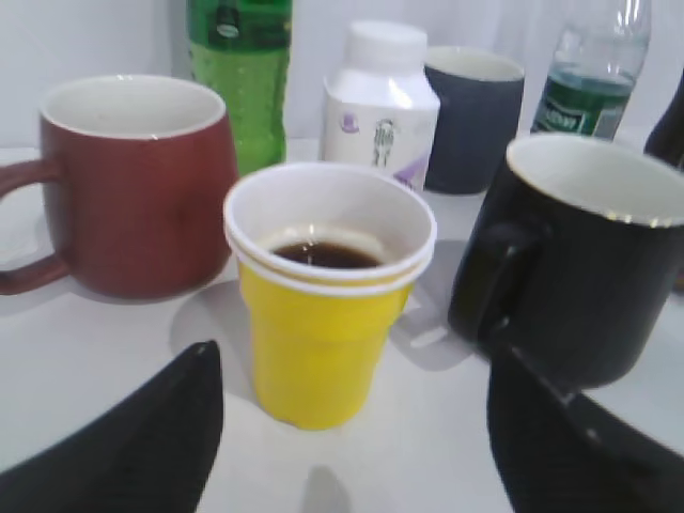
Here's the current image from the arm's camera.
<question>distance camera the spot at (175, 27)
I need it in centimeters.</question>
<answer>36.8 cm</answer>
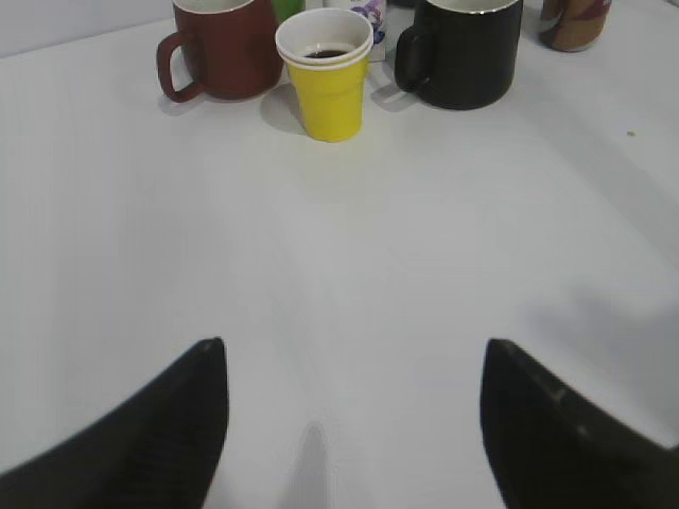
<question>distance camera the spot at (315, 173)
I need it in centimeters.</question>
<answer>40.6 cm</answer>
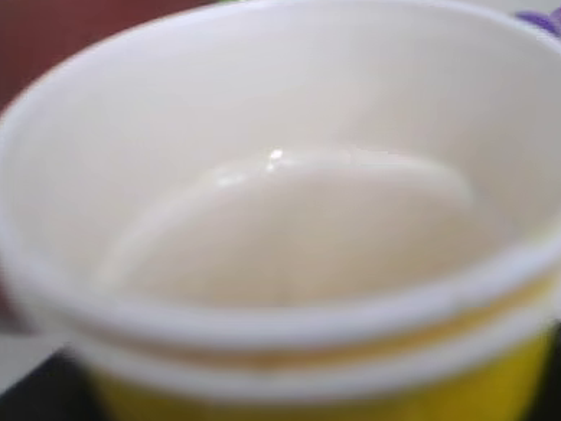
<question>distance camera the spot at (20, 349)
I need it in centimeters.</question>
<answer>16.9 cm</answer>
